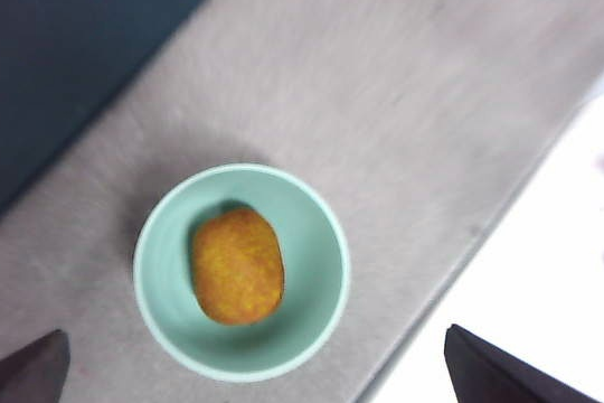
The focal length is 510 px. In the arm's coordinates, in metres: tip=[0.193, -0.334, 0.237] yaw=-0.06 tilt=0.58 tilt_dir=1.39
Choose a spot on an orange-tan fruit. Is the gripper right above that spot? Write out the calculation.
Orange-tan fruit: pixel (236, 264)
Where the gripper would land: (237, 336)
Gap right in the image ≈ -0.001 m
Gap up in the image ≈ 0.041 m
Image right, in the arm's axes = (cos(yaw), sin(yaw)) = (cos(-0.06), sin(-0.06)) = (0.998, -0.060)
Image up, in the arm's axes = (-sin(yaw), cos(yaw)) = (0.060, 0.998)
Move = gap right × image right + gap up × image up = -0.001 × (0.998, -0.060) + 0.041 × (0.060, 0.998) = (0.001, 0.041) m
Goal = tip + move = (0.193, -0.334) + (0.001, 0.041) = (0.194, -0.293) m
Distance to move = √(0.001² + 0.041²) = 0.041 m
Lined up (within 0.02 m)? 0.041 ≥ 0.02, so no
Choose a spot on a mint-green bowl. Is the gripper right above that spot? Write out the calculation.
Mint-green bowl: pixel (162, 287)
Where the gripper would land: (237, 336)
Gap right in the image ≈ -0.046 m
Gap up in the image ≈ 0.029 m
Image right, in the arm's axes = (cos(yaw), sin(yaw)) = (cos(-0.06), sin(-0.06)) = (0.998, -0.060)
Image up, in the arm's axes = (-sin(yaw), cos(yaw)) = (0.060, 0.998)
Move = gap right × image right + gap up × image up = -0.046 × (0.998, -0.060) + 0.029 × (0.060, 0.998) = (-0.044, 0.032) m
Goal = tip + move = (0.193, -0.334) + (-0.044, 0.032) = (0.149, -0.302) m
Distance to move = √((-0.044)² + 0.032²) = 0.054 m
Lined up (within 0.02 m)? 0.054 ≥ 0.02, so no
